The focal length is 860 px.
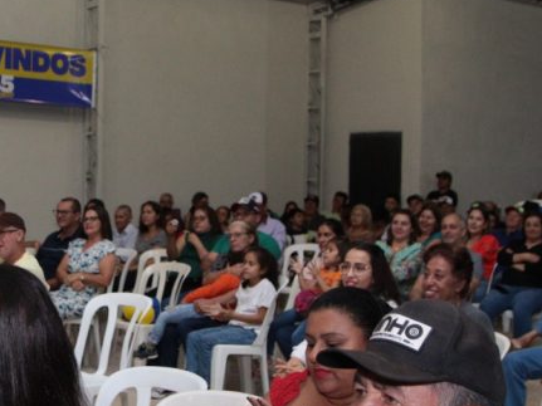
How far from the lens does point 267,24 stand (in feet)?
37.3

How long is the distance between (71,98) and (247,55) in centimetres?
276

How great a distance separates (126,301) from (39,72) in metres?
5.21

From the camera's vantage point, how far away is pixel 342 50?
11671 mm

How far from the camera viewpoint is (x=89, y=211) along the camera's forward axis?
5909 mm

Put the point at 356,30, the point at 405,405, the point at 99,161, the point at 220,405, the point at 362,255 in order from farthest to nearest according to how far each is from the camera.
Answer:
the point at 356,30, the point at 99,161, the point at 362,255, the point at 220,405, the point at 405,405

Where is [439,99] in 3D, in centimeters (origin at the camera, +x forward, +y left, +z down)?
(1091, -201, -125)

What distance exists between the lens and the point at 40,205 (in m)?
9.31

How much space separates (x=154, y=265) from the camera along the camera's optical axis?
6.32 metres

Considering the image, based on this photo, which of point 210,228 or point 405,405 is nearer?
point 405,405

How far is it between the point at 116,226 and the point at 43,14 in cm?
250

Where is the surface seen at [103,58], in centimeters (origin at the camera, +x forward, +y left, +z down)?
(970, 191, -165)

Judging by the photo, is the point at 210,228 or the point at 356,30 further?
the point at 356,30

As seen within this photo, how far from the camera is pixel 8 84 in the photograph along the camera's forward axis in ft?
28.8

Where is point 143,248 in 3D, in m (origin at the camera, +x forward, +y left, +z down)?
(7.89, 1.17, 0.42)

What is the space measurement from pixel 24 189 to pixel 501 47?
6424mm

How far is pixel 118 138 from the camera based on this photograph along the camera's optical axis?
32.3 feet

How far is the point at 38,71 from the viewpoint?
900cm

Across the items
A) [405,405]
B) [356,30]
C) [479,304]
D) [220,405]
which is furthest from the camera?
[356,30]

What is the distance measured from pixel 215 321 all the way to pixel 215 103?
604 centimetres

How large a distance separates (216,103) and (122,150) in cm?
154

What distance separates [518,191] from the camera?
11902 mm

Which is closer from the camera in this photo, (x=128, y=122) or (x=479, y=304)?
(x=479, y=304)
